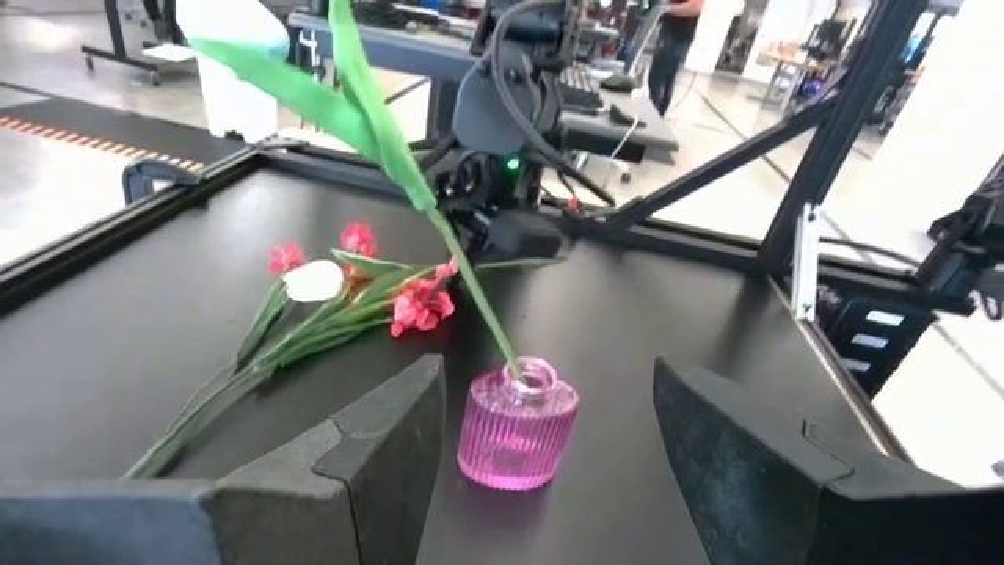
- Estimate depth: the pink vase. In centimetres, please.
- 30.3 centimeters
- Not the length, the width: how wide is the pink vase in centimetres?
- 6.7 centimeters
